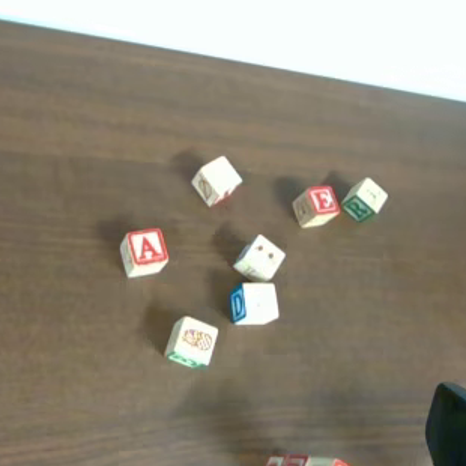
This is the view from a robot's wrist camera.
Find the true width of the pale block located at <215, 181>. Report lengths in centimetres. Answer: About 4.2 centimetres.
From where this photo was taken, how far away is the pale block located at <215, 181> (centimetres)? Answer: About 45.6 centimetres.
